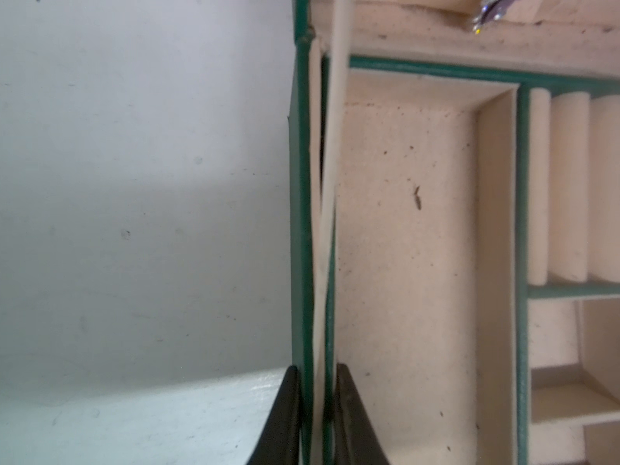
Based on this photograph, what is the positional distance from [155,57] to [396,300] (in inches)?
5.78

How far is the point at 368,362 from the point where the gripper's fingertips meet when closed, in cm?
1.9

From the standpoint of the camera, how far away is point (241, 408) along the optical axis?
0.430 ft

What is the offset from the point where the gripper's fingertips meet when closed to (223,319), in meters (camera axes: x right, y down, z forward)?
(-0.045, -0.010, 0.034)

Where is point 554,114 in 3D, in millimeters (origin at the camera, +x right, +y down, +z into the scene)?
(83, -37, 85)

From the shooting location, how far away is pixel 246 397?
131 millimetres

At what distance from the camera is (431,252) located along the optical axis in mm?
93

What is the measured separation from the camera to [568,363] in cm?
10.2

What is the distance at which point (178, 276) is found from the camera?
0.127m

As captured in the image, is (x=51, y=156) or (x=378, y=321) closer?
(x=378, y=321)

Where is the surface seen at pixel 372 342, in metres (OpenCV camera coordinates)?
(0.022, 0.036, 0.092)

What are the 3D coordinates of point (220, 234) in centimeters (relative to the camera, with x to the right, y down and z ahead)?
(-4.3, 0.1, 12.9)

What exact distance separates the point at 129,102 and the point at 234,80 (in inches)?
1.91

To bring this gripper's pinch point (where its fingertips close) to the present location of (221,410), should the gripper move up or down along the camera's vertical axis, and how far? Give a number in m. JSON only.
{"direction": "down", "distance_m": 0.032}

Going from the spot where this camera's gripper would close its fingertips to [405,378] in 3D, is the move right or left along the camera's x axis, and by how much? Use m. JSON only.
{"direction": "right", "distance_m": 0.032}

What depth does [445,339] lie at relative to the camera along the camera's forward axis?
0.311 ft

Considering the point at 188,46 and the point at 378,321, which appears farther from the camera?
the point at 188,46

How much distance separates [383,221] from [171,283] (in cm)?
10.1

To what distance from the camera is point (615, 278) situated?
8.7 centimetres

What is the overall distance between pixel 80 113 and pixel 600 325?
0.233m

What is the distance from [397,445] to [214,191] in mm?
127

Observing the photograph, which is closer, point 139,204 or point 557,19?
point 557,19

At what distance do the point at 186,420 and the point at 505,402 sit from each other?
0.136 metres

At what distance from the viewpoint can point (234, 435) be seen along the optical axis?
131 millimetres

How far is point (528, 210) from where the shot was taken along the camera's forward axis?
8.4 cm
